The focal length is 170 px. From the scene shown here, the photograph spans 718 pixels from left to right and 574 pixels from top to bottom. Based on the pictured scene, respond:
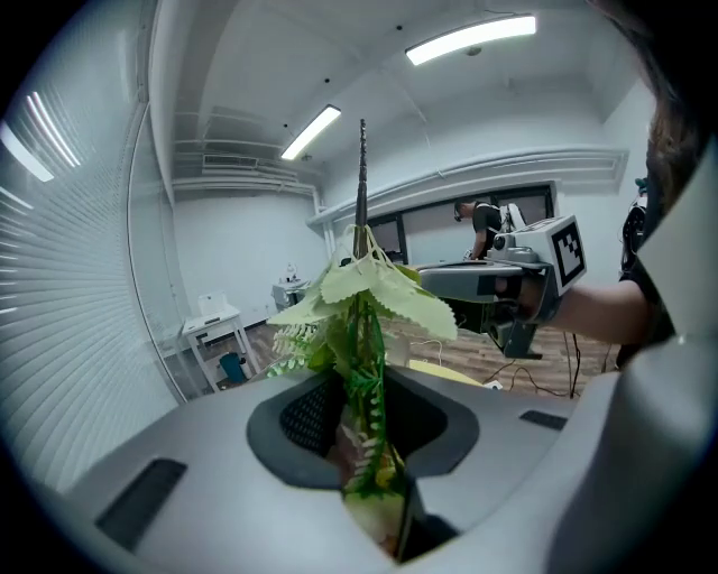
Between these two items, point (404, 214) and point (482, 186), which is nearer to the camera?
point (482, 186)

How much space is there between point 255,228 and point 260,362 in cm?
256.1

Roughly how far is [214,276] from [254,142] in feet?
7.63

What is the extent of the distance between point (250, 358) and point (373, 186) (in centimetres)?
332.2

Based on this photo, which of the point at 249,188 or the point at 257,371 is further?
the point at 249,188

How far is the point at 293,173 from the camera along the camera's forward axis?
302.8 cm

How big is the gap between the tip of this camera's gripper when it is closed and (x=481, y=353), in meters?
1.90

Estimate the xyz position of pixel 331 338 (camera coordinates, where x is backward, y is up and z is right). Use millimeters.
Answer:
(-84, -28, -14)

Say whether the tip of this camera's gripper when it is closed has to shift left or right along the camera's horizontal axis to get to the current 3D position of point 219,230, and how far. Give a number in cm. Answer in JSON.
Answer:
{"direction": "left", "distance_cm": 254.4}

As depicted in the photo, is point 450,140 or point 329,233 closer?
point 450,140

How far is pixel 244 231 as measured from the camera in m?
2.86

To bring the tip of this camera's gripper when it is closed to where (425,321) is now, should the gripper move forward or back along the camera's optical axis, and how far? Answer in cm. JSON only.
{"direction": "back", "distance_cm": 2.9}

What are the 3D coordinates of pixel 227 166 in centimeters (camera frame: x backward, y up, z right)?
(-195.2, 187.4, -208.6)

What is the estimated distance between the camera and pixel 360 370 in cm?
8.4

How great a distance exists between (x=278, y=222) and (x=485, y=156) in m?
3.79

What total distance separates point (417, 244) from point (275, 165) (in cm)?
326.6

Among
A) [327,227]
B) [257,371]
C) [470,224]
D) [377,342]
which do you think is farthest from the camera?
[327,227]

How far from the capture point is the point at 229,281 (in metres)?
2.71

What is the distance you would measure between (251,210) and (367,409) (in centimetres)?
389.7

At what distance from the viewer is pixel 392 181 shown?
104.37 inches

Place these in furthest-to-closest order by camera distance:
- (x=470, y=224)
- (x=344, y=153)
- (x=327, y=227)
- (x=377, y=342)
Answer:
(x=327, y=227) → (x=344, y=153) → (x=470, y=224) → (x=377, y=342)

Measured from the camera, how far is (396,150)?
2411mm

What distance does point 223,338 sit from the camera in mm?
2705

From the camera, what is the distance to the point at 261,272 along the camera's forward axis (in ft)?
10.50

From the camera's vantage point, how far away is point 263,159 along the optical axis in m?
2.43

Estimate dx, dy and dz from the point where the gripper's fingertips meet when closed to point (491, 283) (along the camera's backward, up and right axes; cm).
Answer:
(-3.6, 5.4, 12.9)

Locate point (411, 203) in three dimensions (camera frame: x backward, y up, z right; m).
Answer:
(-2.614, 1.355, 0.894)
